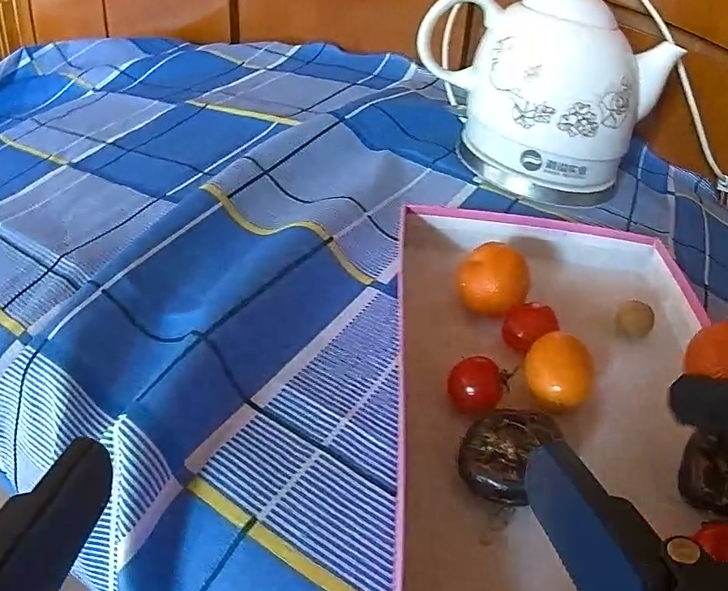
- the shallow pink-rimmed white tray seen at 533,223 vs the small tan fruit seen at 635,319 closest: small tan fruit
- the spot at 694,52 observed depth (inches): 16.1
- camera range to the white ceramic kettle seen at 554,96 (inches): 13.3
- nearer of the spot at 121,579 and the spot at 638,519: spot at 638,519
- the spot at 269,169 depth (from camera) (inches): 14.3
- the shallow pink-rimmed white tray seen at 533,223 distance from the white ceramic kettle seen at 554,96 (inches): 4.4
